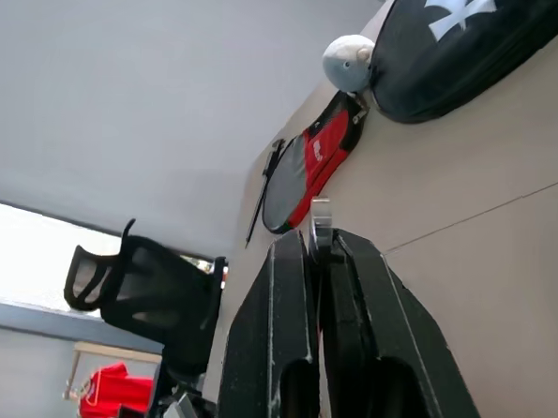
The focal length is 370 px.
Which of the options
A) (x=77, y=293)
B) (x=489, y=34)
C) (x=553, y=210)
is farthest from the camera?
(x=77, y=293)

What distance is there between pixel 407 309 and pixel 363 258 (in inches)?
0.58

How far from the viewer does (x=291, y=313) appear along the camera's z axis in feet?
0.205

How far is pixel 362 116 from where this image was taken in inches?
19.34

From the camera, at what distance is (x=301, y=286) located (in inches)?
2.71

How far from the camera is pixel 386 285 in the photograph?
0.226 ft

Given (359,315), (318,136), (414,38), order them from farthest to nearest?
(318,136) → (414,38) → (359,315)

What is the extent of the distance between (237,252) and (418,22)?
1.921ft

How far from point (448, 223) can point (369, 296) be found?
243 mm

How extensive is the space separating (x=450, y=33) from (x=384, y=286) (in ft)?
1.105

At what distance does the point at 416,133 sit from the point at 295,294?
0.341 m

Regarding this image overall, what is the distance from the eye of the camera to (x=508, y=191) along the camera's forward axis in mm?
242

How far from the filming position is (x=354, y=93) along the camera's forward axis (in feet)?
1.665

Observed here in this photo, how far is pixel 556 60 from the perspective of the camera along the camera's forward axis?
24.1cm

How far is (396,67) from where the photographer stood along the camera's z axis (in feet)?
1.310

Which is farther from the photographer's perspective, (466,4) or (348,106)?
(348,106)

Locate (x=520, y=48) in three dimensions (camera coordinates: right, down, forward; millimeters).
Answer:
(177, -118, 270)

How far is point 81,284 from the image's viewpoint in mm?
1224

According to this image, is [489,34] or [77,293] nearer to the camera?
[489,34]

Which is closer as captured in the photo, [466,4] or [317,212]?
[317,212]

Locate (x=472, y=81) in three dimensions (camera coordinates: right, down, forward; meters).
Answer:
(0.157, -0.104, 0.300)

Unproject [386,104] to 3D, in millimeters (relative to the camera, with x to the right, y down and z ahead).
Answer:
(118, -115, 406)

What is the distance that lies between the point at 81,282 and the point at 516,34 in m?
1.318
